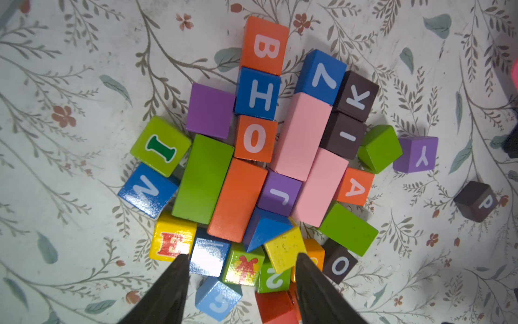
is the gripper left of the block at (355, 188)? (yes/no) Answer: Yes.
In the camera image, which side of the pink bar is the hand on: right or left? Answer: left
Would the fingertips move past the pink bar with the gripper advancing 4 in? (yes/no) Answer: Yes.
